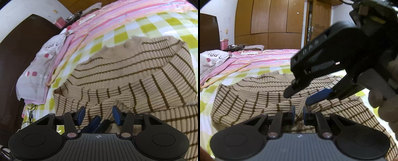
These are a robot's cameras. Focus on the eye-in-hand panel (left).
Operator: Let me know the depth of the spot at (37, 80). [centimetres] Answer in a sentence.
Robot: The distance between the lens and the spot at (37, 80) is 44.3 centimetres.
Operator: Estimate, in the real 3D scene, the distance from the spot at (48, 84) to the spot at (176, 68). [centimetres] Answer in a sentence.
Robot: Measured in 3D, the distance from the spot at (48, 84) to the spot at (176, 68) is 52.5 centimetres.
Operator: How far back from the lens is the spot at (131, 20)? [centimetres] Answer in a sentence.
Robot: The spot at (131, 20) lies at roughly 32.8 centimetres from the camera.
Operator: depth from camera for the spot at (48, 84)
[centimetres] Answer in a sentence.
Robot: The range from the camera to the spot at (48, 84) is 44.4 centimetres.
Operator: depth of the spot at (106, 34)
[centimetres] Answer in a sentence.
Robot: The spot at (106, 34) appears at a camera distance of 38.6 centimetres.
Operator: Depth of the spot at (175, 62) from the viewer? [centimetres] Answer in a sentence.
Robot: The depth of the spot at (175, 62) is 13.5 centimetres.
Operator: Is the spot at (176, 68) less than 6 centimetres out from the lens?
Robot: No.
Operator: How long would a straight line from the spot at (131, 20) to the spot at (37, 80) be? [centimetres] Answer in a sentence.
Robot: The Euclidean distance from the spot at (131, 20) to the spot at (37, 80) measures 58.2 centimetres.
